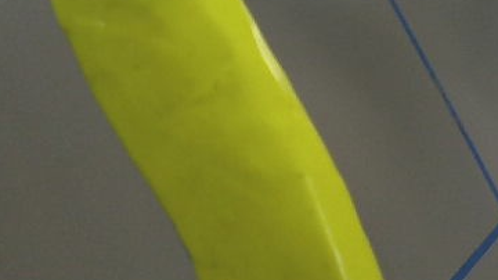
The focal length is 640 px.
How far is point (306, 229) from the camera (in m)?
0.14
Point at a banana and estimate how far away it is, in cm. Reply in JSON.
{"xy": [190, 85], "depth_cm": 14.4}
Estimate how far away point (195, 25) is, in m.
0.14
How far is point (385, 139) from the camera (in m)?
0.66
